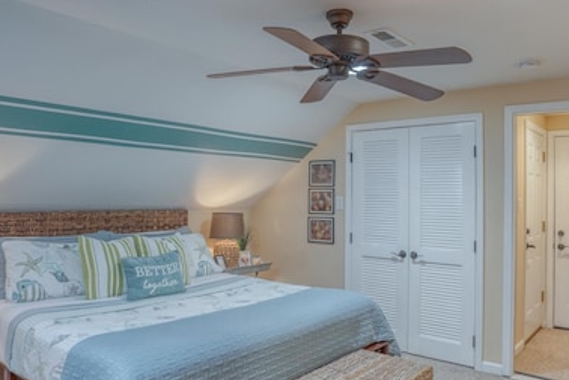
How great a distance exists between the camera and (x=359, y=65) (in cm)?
228

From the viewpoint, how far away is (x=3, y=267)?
124 inches

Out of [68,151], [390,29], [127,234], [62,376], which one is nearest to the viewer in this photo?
[62,376]

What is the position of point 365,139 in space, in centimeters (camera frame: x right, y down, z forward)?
(76, -47, 456)

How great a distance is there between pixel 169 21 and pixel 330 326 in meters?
1.93

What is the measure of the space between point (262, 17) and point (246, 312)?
5.35 feet

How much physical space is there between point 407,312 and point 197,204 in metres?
2.26

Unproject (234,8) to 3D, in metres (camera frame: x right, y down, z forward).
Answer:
(-0.25, -0.90, 2.41)

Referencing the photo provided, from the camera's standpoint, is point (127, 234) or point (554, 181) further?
point (554, 181)

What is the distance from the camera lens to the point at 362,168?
15.0ft

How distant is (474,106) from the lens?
13.0 ft

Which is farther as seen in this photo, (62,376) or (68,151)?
(68,151)

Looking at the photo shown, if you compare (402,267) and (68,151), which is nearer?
(68,151)

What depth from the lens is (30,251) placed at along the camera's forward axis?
3199mm

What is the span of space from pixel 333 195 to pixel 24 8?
10.3 ft

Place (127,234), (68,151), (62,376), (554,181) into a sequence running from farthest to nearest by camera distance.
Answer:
(554,181) > (127,234) > (68,151) > (62,376)

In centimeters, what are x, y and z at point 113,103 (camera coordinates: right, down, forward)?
(-116, -59, 329)

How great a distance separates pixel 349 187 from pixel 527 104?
1.67m

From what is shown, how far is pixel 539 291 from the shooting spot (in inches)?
198

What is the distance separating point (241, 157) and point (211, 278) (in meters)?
1.26

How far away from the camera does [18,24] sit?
249 cm

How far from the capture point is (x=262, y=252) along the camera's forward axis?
17.6 feet

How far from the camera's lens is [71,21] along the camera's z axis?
2.60m
